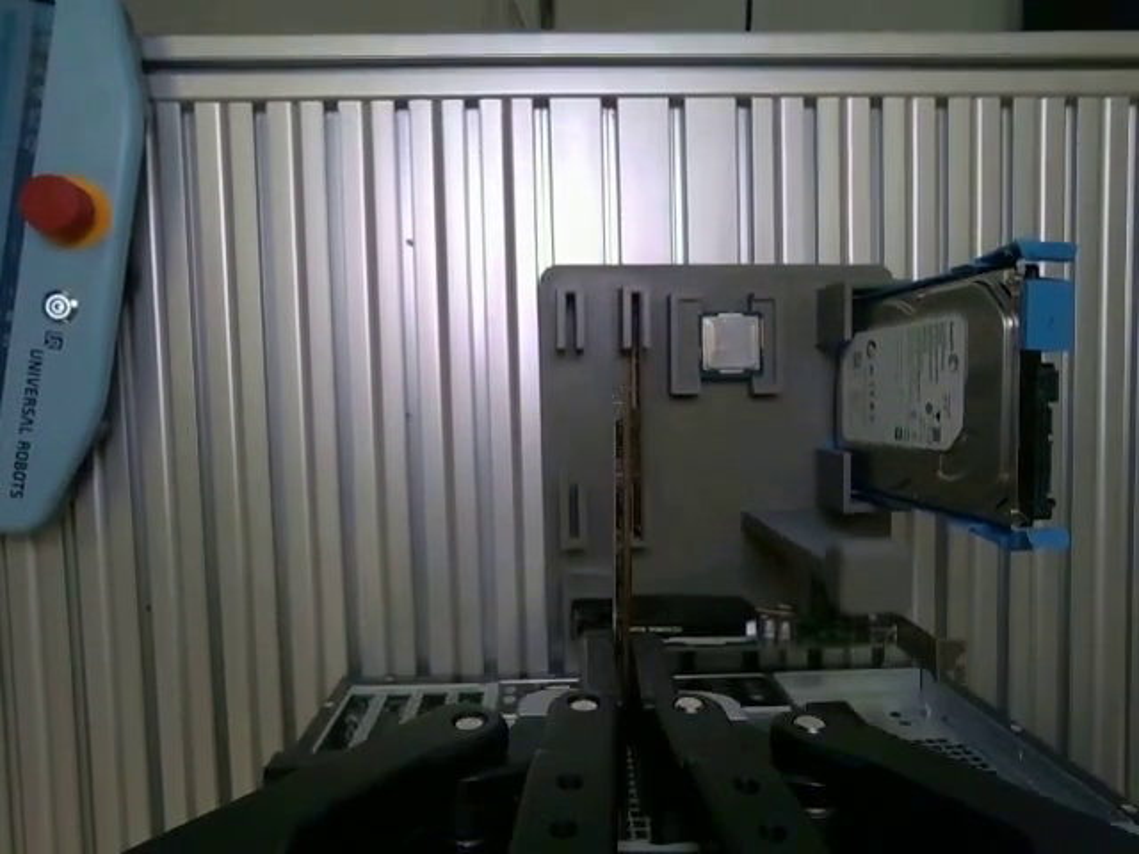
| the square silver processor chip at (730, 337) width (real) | 3.4 cm |
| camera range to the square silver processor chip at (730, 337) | 39.2 cm |
